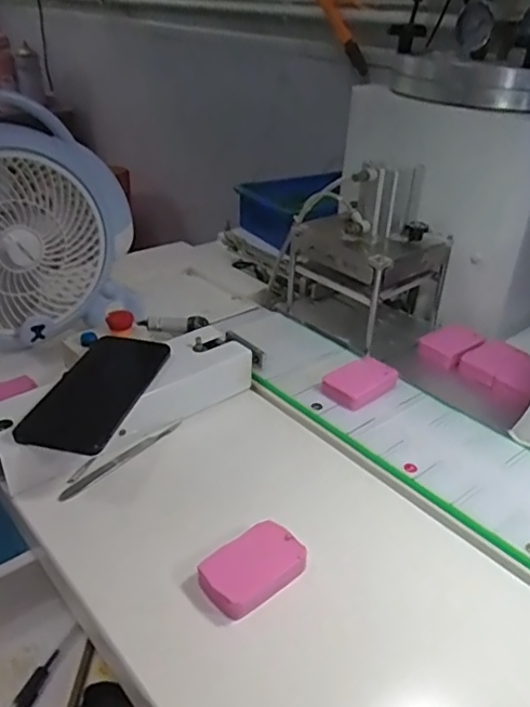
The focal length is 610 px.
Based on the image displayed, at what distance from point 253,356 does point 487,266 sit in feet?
1.022

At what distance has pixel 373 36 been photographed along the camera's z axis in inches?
44.47

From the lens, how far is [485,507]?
1.600 ft

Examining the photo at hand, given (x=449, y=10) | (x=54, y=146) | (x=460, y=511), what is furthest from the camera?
(x=449, y=10)

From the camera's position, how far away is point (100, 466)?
532 mm

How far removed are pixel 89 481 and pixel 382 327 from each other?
1.414ft

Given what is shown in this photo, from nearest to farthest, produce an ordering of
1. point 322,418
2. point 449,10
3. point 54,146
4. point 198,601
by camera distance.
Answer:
1. point 198,601
2. point 322,418
3. point 54,146
4. point 449,10

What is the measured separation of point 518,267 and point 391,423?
0.279 metres

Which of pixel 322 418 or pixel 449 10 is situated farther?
pixel 449 10

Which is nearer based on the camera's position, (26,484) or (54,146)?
(26,484)

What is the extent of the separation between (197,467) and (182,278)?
1.356ft

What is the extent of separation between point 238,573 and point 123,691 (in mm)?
150

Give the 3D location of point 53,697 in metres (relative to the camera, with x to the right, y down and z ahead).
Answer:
(-0.161, 0.262, 0.458)

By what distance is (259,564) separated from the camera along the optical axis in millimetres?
421

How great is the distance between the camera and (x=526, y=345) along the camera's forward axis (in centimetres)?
77.9

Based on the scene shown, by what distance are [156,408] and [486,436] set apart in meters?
0.309

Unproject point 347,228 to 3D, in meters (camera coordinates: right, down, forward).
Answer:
(0.099, -0.148, 0.732)

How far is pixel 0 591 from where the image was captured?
48.5 centimetres

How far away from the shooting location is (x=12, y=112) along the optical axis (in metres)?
0.630

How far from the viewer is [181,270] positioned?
37.54 inches

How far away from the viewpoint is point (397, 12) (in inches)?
43.46

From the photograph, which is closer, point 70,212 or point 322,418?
point 322,418

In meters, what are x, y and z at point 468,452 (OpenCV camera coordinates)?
(0.184, 0.089, 0.549)
